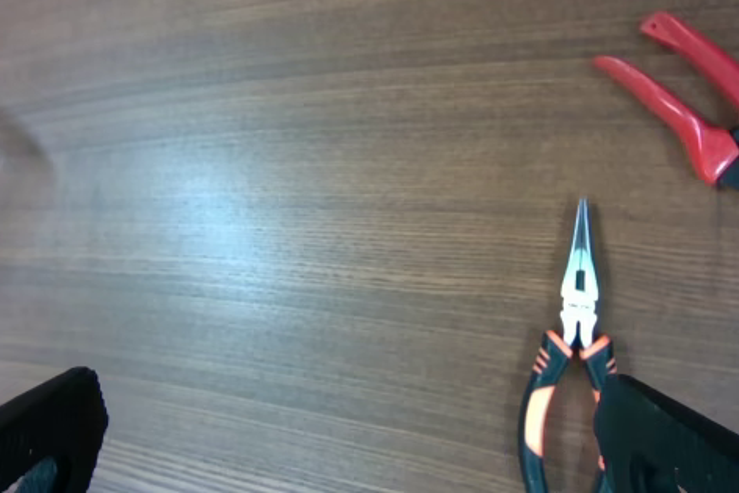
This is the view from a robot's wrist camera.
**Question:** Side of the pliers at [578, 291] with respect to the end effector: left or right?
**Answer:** Right

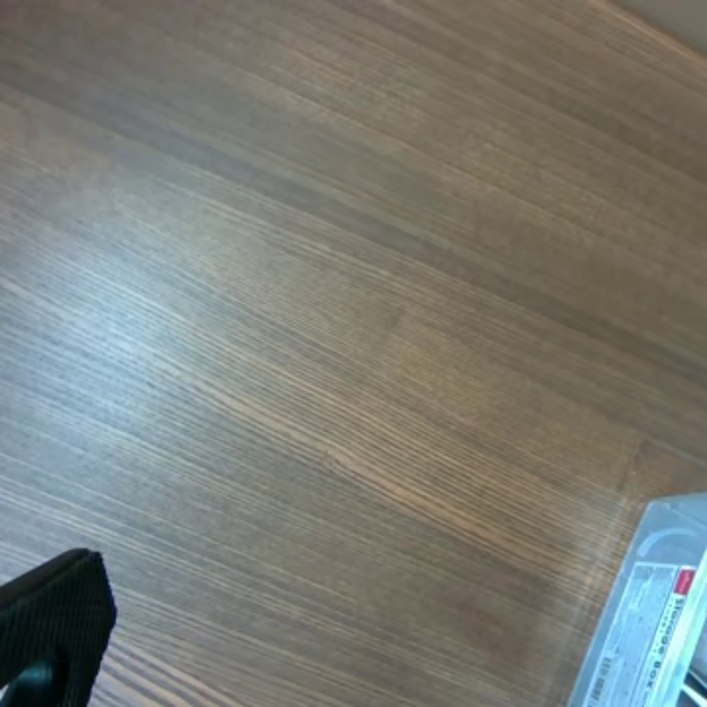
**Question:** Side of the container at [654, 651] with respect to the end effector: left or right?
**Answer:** Right

